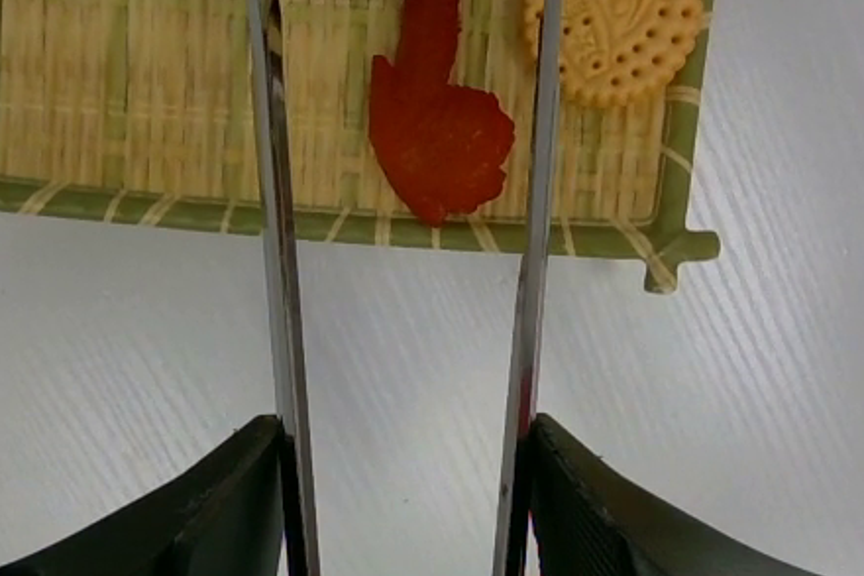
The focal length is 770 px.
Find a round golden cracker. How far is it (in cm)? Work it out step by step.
Location: (633, 8)
Edges: (562, 12), (703, 12)
Span in the image = 703 - 562 = 141 px
True span ≈ 3.7 cm
Distance from the camera = focal length * true span / span in the image = 770 * 3.7 / 141 = 20.2 cm
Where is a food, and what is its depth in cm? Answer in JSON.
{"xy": [440, 136], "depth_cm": 20.9}
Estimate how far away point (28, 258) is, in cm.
24.0
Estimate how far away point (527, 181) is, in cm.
22.3
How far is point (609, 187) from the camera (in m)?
0.218
